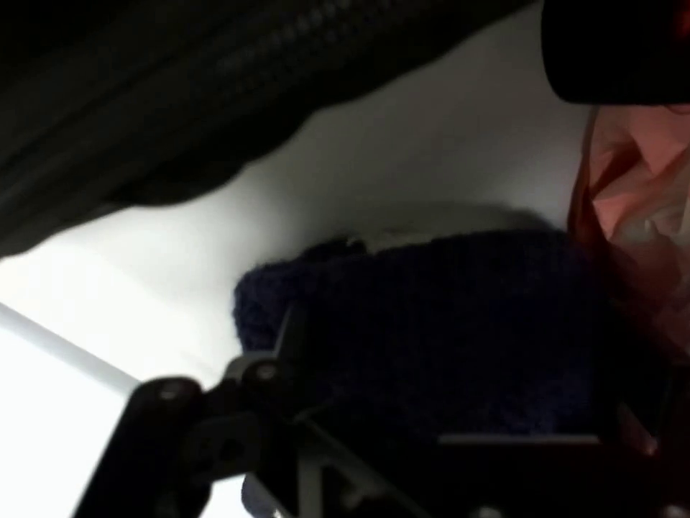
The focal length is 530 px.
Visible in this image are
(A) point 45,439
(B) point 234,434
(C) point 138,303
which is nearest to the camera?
(B) point 234,434

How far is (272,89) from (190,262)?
153 mm

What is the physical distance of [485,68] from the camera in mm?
172

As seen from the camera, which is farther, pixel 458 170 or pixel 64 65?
pixel 458 170

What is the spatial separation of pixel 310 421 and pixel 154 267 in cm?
13.5

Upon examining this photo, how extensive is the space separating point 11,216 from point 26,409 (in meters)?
0.22

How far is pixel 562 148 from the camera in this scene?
0.20m

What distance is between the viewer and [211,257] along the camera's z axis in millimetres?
207

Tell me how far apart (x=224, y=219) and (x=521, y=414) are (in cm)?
12.2

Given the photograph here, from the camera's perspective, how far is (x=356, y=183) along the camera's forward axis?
0.641 feet

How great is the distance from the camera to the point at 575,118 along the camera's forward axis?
192mm

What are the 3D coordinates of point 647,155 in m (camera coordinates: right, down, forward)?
(0.101, -0.035, 0.175)

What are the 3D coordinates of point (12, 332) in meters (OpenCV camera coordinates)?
(-0.135, 0.030, 0.218)

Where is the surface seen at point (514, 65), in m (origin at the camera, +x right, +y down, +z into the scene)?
(0.056, -0.064, 0.173)

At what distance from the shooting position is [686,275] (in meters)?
0.18

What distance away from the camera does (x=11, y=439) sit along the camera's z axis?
0.28 meters

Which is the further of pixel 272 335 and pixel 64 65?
pixel 272 335

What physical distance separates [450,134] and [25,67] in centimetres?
14.6

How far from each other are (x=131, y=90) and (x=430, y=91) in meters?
0.13

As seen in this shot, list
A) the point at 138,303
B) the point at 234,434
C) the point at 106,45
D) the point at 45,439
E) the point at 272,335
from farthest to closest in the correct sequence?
the point at 45,439
the point at 138,303
the point at 272,335
the point at 234,434
the point at 106,45

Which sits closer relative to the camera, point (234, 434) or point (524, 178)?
point (234, 434)

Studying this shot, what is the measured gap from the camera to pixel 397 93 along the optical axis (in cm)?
17.3

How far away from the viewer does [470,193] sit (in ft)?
0.69
